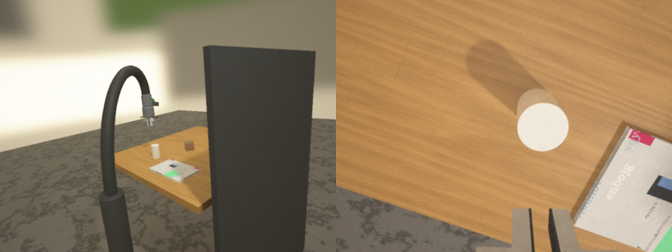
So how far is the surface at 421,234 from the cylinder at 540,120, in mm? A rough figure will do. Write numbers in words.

one thousand two hundred eight millimetres

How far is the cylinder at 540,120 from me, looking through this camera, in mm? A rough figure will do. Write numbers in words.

two hundred four millimetres

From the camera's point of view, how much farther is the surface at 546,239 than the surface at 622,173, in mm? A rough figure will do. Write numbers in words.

forty-four millimetres

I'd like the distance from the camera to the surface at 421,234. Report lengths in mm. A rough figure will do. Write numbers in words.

one thousand two hundred four millimetres

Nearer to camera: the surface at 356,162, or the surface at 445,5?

the surface at 445,5

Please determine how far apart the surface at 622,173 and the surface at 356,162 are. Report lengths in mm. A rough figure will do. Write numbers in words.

three hundred eleven millimetres

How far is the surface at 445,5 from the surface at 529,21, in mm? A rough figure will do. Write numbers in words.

eighty-four millimetres

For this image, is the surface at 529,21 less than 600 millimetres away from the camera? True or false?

true

